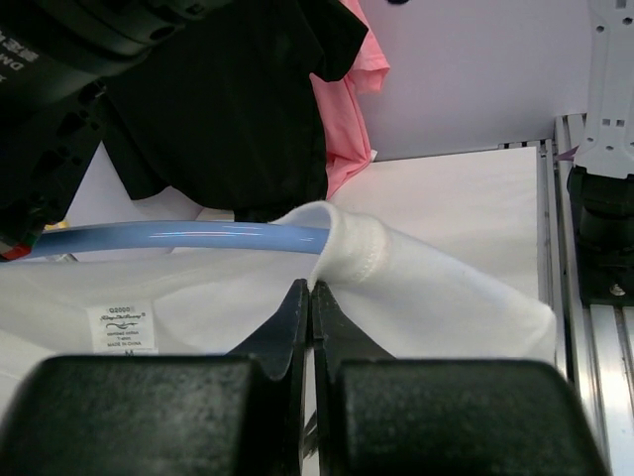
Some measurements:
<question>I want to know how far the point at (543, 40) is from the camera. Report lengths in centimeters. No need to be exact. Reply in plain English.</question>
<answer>Estimated at 62 cm.</answer>
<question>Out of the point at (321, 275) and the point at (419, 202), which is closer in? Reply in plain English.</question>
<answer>Should be the point at (321, 275).</answer>
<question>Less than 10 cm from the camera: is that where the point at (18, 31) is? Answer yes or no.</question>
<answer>Yes.</answer>
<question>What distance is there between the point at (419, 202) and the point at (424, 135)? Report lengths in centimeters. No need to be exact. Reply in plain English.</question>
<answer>My estimate is 21 cm.</answer>
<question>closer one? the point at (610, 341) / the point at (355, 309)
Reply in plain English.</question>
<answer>The point at (355, 309) is nearer the lens.</answer>
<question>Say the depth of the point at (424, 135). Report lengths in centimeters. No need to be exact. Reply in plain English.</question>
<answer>The point at (424, 135) sits about 80 cm away.</answer>
